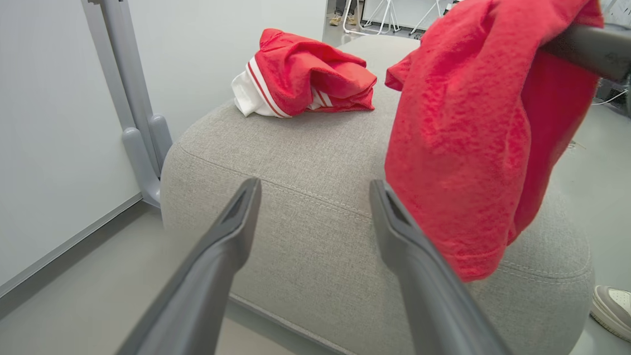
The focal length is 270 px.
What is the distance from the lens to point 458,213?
7.60 inches

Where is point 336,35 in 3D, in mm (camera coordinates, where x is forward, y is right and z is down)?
(2956, 226, -1513)

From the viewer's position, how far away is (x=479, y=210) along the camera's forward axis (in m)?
0.186

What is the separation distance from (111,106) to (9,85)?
0.543ft

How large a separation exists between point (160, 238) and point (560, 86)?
2.434ft

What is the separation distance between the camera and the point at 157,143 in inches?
25.41

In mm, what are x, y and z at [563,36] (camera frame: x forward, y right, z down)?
(153, 141, -81)

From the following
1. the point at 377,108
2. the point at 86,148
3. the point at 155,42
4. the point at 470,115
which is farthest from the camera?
the point at 155,42

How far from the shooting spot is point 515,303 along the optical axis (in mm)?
255

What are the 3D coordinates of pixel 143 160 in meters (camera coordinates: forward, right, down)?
(0.615, -0.401, -0.040)

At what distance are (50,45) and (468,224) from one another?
0.629 m

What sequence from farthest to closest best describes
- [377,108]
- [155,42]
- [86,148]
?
[155,42] > [86,148] > [377,108]

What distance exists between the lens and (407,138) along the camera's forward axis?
20.8cm

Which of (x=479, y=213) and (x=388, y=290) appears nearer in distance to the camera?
(x=479, y=213)

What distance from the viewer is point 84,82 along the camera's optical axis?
47.4 cm

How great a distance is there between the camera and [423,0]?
289.0cm

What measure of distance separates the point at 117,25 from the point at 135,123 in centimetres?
19.6

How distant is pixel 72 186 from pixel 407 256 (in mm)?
654

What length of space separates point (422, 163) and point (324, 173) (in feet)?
0.466

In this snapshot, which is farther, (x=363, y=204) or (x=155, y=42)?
(x=155, y=42)

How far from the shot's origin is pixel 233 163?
0.346 meters

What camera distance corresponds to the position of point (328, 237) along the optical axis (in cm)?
30.3
